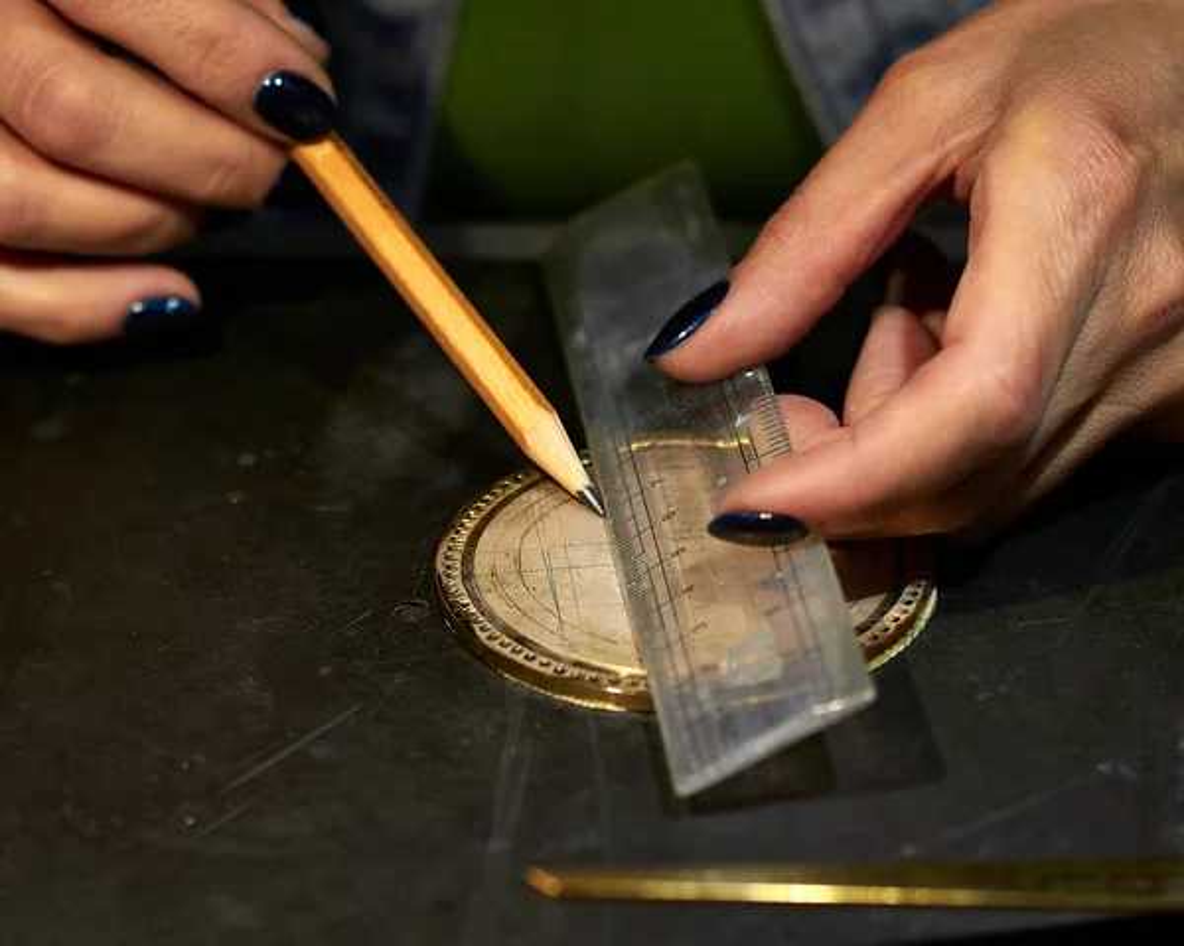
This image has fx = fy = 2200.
How far back from the lens is the wooden pencil in inches?
13.6

What's the real length of the gold metal disc, longest dimension in inches?
2.9

How broad is the wooden pencil in inches?
0.3

is the transparent plastic ruler at pixel (669, 488) thinner than 0.49 inches across
no

